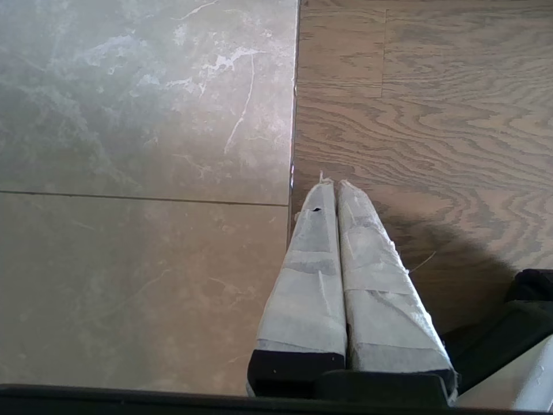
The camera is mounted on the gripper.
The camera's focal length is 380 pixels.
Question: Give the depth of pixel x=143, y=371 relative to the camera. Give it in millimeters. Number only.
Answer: 623

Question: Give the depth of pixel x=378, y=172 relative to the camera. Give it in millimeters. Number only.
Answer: 569

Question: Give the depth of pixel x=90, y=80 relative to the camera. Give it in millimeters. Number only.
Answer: 595

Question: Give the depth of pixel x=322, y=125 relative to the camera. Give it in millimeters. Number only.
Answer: 571

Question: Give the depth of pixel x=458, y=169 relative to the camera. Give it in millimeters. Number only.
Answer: 556

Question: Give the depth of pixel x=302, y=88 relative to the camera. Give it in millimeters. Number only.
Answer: 569

